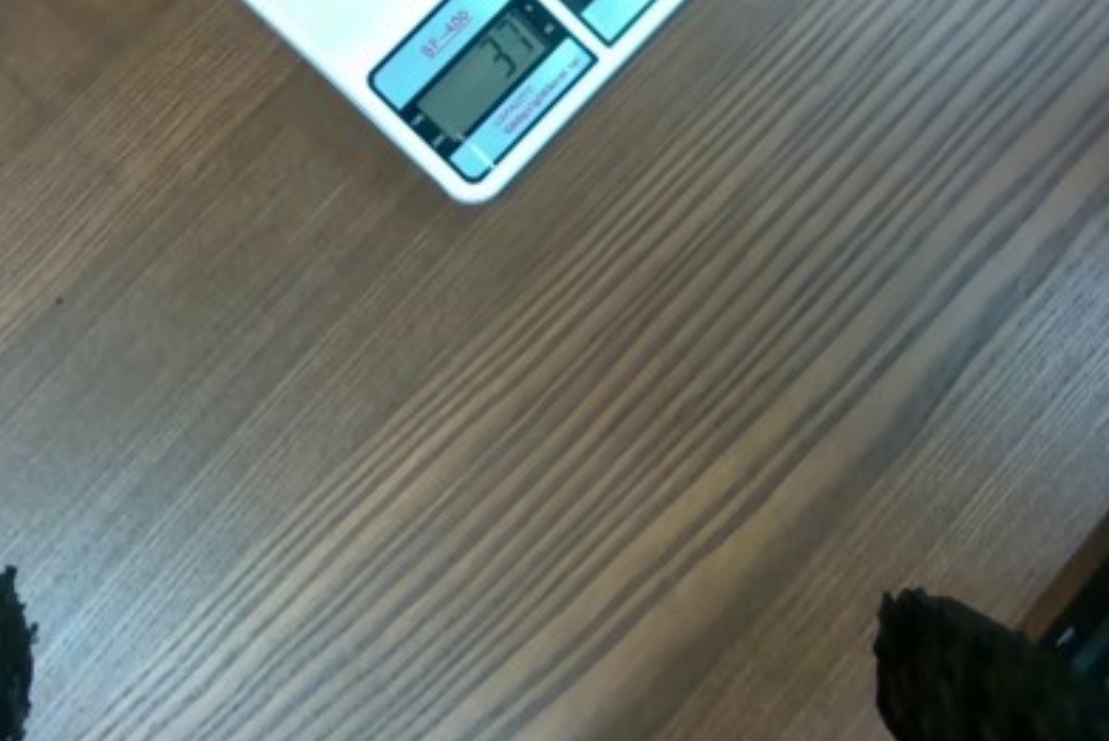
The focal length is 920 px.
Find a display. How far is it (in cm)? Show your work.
Location: (509, 49)
Endpoints: (436, 124), (530, 26)
Size in the image = √((530 − 436)² + (124 − 26)²) = 136 px
True size ≈ 4.9 cm
Distance from the camera = focal length × true size / size in the image = 920 × 4.9 / 136 = 33.1 cm
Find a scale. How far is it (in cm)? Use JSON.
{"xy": [469, 4], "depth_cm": 32.8}
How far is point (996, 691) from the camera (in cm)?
8.0
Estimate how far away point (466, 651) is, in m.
0.325
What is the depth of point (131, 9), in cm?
34.5
